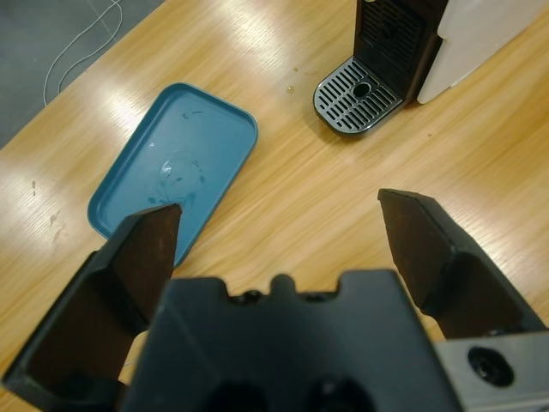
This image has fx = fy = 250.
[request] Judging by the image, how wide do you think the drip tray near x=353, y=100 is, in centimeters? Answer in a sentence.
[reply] The estimated width of the drip tray near x=353, y=100 is 8.4 centimeters.
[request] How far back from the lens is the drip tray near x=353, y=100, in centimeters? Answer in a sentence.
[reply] From the viewpoint of this photo, the drip tray near x=353, y=100 is 29.1 centimeters away.
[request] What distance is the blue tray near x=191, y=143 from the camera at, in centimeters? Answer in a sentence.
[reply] Along the camera's viewing axis, the blue tray near x=191, y=143 is 35.2 centimeters out.
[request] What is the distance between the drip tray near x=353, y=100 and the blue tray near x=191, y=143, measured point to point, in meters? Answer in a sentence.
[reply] Between the drip tray near x=353, y=100 and the blue tray near x=191, y=143, the distance is 0.217 meters.
